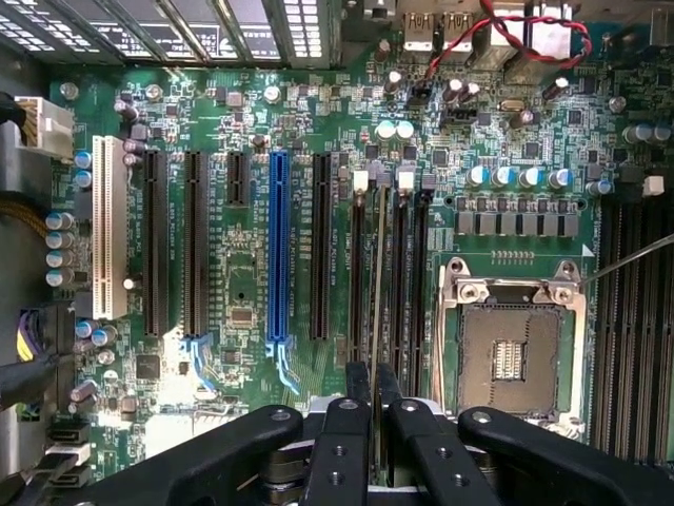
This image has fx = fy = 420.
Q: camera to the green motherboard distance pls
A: 19.7 centimeters
